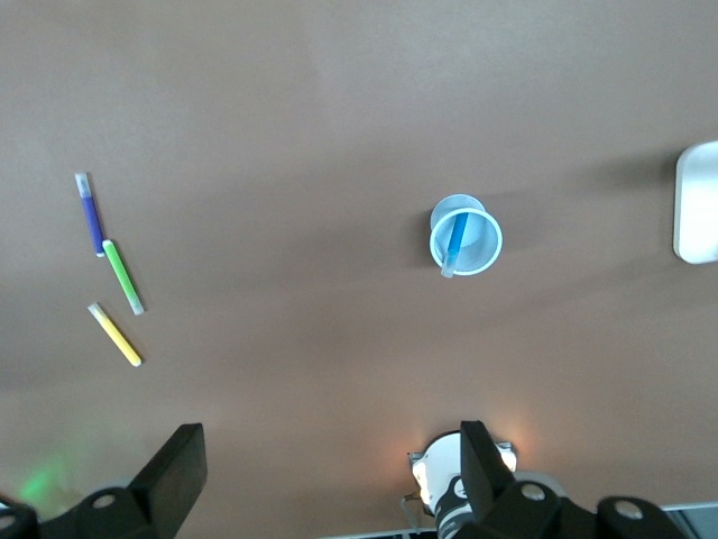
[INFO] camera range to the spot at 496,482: 4 inches.
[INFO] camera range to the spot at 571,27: 21 inches.
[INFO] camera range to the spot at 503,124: 23 inches.
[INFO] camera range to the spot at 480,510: 5 inches.
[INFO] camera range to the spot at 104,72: 24 inches.
